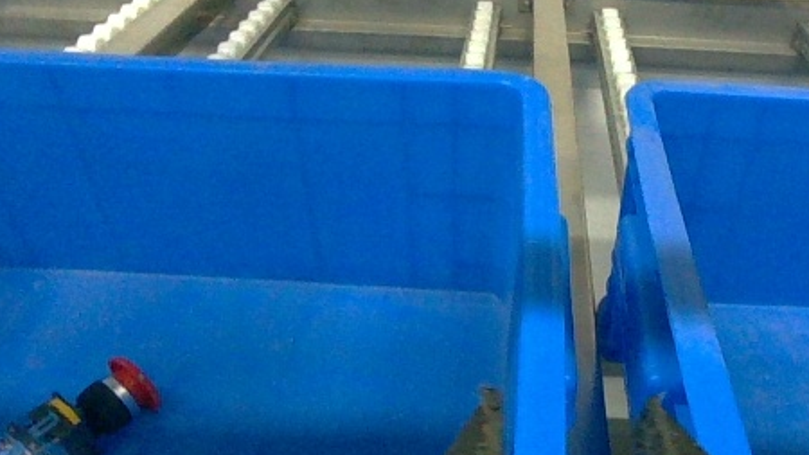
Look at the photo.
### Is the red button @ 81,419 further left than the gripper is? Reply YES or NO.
YES

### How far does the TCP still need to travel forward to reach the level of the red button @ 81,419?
around 204 millimeters

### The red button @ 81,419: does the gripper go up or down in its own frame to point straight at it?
down

